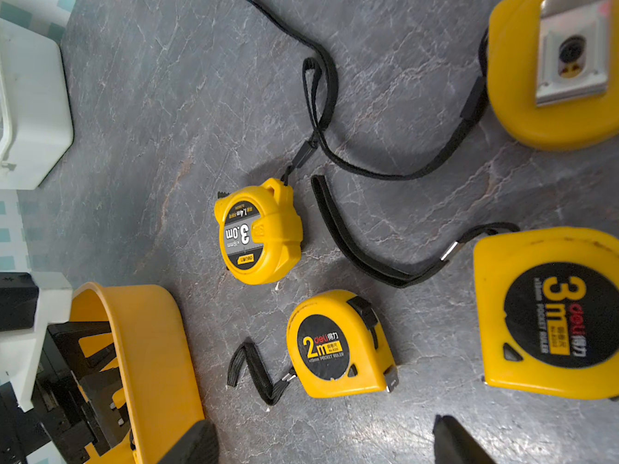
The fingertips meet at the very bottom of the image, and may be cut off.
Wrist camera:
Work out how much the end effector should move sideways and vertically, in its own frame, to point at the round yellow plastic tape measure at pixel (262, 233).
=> left 37 millimetres, then up 23 millimetres
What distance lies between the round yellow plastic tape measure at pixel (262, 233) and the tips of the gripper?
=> 118 millimetres
